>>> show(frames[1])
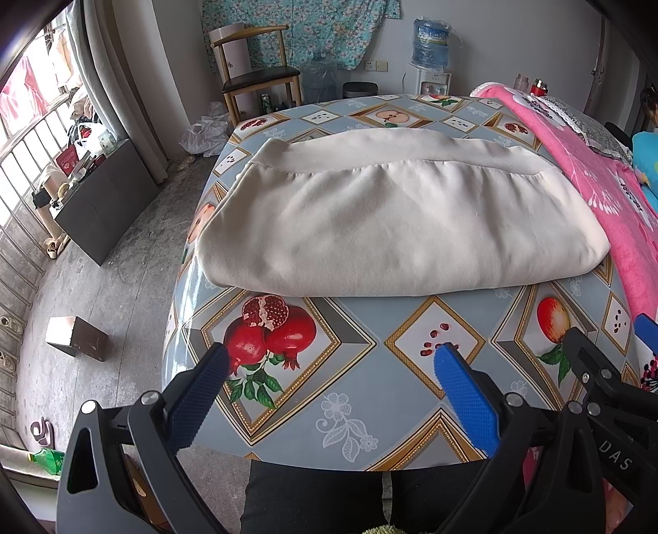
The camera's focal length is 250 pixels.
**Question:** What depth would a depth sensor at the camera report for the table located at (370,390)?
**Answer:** About 0.175 m.

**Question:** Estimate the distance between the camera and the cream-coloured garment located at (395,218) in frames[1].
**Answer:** About 0.233 m.

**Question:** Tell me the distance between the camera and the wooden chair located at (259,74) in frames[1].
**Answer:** About 0.991 m.

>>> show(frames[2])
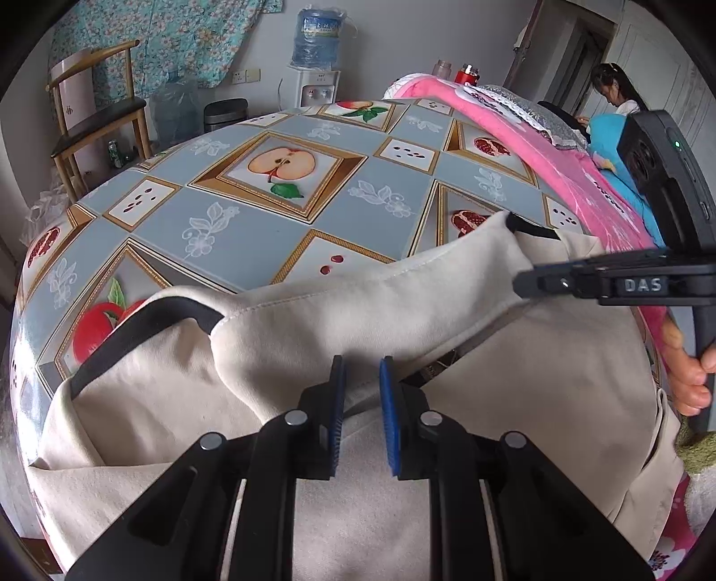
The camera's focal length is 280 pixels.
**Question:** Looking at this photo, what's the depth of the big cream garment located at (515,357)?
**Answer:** About 0.138 m.

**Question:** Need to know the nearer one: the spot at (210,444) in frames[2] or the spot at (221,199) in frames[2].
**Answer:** The spot at (210,444) in frames[2].

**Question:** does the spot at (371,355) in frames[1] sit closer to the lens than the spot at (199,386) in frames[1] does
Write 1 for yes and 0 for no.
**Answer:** 0

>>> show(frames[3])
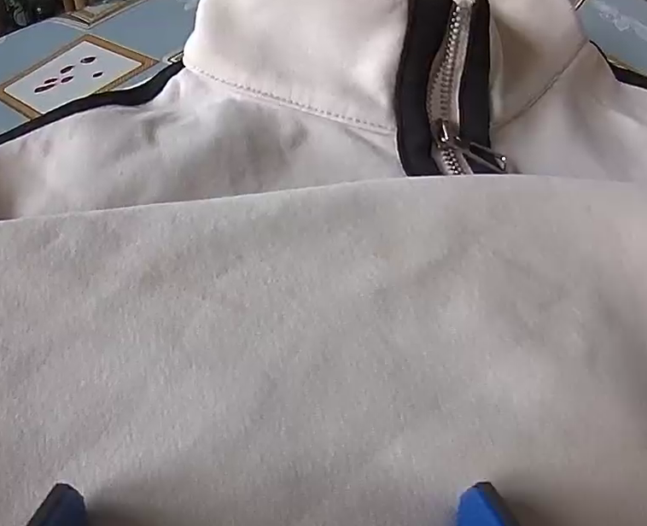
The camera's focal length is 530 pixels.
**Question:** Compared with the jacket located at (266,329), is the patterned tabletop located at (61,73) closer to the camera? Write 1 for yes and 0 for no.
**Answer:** 0

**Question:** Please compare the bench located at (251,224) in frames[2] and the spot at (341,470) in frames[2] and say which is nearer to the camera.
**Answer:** The spot at (341,470) in frames[2].

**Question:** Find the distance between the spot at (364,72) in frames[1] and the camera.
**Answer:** About 1.362 m.

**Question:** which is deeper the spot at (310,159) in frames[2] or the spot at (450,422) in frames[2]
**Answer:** The spot at (310,159) in frames[2].

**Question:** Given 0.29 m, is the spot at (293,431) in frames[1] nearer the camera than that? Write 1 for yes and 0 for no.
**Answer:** 1

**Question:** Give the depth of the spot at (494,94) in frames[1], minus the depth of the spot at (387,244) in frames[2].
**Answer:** 0.307 m.

